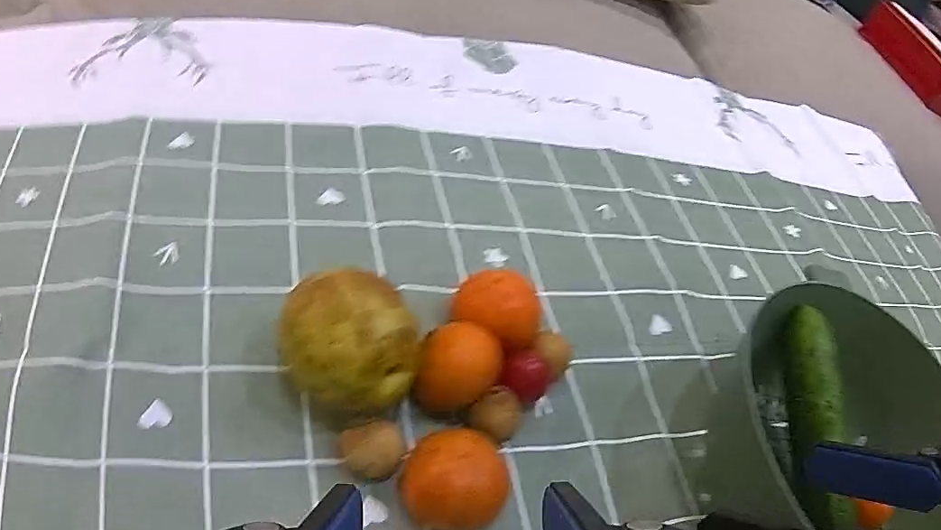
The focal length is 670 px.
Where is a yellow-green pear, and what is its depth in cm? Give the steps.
Position in the image: (346, 340)
Edge pixels: (293, 287), (405, 399)
Size in the image = sqrt((405 - 293)^2 + (399 - 287)^2) = 158 px
True size: about 6.8 cm
Distance = focal length * true size / size in the image = 670 * 6.8 / 158 = 28.8 cm
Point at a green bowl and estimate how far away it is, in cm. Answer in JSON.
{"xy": [892, 367], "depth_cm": 35.5}
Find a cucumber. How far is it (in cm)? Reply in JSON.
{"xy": [813, 394], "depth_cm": 32.6}
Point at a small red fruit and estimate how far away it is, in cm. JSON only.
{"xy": [527, 374], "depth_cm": 32.6}
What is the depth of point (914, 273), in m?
0.545
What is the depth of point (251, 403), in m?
0.303
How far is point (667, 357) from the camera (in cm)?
38.7
